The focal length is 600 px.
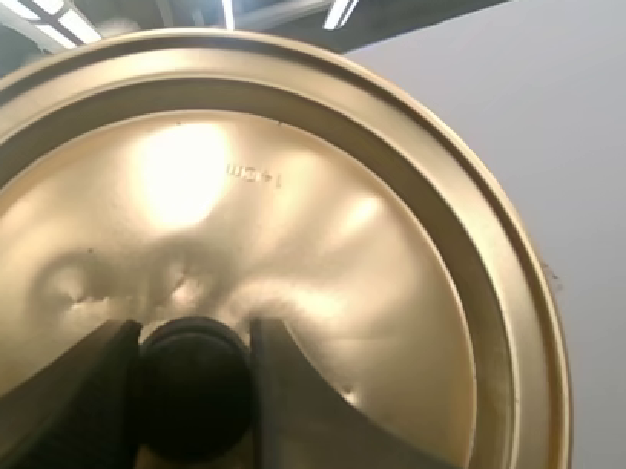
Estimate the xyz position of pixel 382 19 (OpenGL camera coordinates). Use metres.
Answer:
(0.620, 1.937, -5.306)

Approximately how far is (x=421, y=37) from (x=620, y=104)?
0.193m

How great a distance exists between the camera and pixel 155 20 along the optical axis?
14.932 ft

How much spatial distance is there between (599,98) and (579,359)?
0.782ft

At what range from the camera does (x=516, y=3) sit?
0.530m

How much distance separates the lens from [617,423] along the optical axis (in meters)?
0.587

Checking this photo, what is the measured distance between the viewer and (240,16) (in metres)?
4.864

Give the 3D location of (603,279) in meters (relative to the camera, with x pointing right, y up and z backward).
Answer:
(0.264, -0.040, -0.570)

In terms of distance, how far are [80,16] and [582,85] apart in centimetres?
324.8

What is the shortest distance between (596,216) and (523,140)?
0.320 feet

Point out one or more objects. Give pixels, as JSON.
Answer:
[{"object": "gold lid", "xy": [220, 229]}]

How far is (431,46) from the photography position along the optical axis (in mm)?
525

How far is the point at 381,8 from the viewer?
17.378 feet

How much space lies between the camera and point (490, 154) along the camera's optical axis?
1.786 feet

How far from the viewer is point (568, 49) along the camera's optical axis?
1.779 ft
